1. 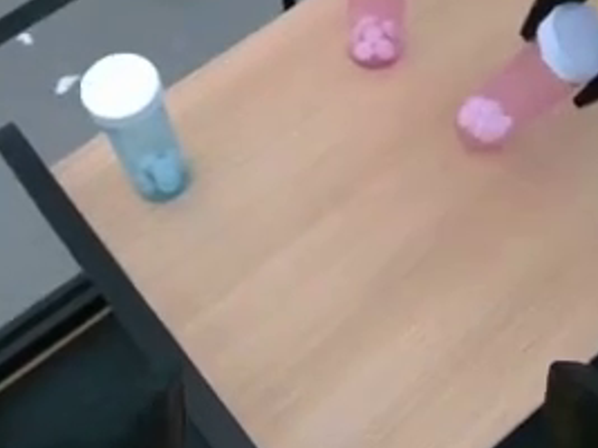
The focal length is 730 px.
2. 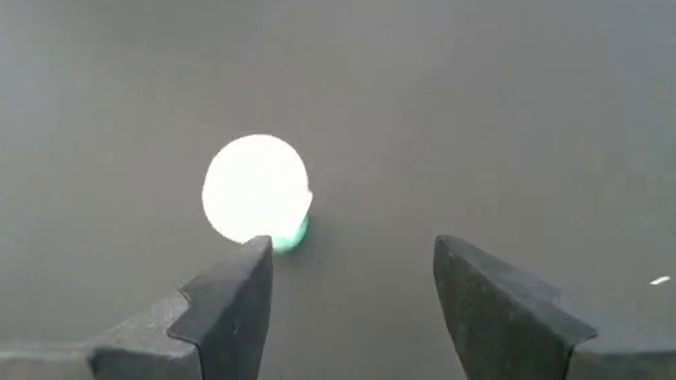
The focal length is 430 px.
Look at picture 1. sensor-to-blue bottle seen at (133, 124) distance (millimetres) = 246
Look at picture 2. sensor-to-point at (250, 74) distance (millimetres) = 190
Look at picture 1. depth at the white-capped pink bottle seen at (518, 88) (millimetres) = 252
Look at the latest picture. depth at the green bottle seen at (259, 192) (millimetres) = 114
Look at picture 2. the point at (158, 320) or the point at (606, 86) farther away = point at (606, 86)
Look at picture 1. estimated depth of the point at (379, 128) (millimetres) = 301
